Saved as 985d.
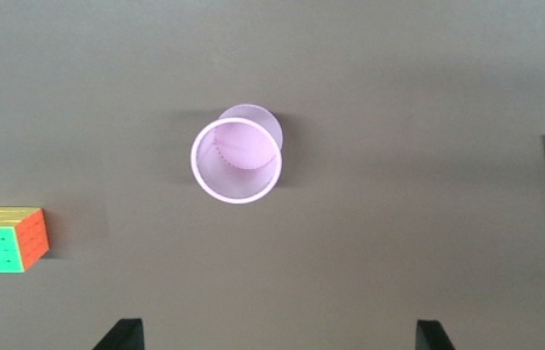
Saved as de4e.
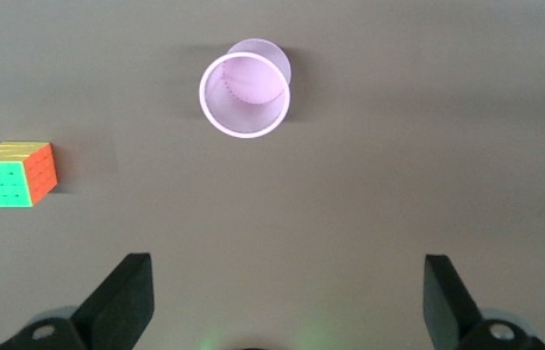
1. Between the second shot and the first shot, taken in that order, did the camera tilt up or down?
Up.
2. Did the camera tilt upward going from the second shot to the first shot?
Yes.
